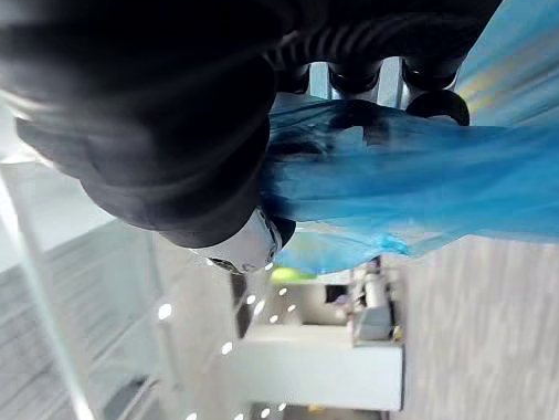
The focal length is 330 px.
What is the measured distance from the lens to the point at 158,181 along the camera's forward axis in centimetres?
6.8

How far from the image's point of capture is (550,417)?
113.6 centimetres

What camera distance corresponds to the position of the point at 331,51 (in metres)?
0.085

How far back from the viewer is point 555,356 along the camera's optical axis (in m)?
1.136

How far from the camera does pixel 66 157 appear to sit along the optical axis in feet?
0.205

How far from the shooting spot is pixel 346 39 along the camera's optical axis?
0.256 feet

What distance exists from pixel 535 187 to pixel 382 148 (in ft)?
0.187

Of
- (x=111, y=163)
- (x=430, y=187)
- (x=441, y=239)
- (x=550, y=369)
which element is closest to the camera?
(x=111, y=163)

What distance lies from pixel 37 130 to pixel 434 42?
0.081m

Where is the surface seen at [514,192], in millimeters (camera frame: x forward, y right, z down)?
(103, 74, -5)

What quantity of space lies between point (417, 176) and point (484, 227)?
5.2 cm

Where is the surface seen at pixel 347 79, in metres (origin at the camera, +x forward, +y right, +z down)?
(0.109, 0.022, -0.042)

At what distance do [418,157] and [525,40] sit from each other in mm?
132

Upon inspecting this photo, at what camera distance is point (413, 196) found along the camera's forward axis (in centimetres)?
9.6

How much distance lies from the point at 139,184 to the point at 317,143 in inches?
1.98

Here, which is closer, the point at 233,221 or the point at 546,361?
the point at 233,221

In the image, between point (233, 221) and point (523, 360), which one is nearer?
point (233, 221)

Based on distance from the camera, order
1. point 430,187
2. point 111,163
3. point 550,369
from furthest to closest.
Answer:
point 550,369 → point 430,187 → point 111,163

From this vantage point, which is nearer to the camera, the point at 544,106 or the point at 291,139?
the point at 291,139

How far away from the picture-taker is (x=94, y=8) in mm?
38

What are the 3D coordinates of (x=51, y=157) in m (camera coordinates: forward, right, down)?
(0.063, -0.042, -0.010)

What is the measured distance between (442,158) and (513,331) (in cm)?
177.9

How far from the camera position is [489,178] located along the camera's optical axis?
0.096 metres
